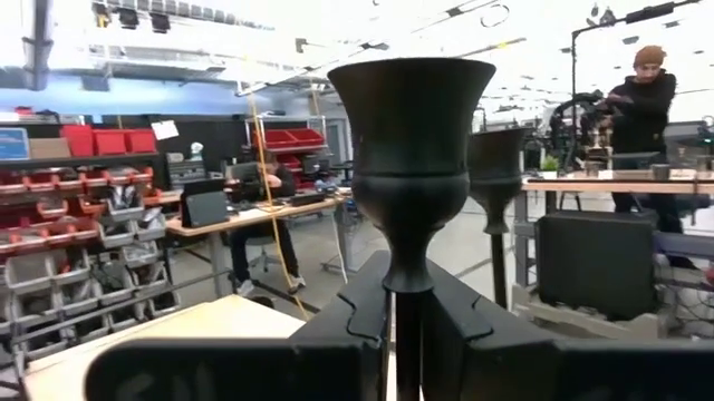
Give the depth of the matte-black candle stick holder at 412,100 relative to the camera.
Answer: about 7cm
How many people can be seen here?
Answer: Two people
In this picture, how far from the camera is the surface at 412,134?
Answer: about 7cm
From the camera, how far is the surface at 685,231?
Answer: about 202cm
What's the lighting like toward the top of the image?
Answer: Very bright and overexposed
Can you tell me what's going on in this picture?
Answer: A gripper holds a black, goblet-shaped object up close in a busy workshop with bins, workbenches and people in the background.
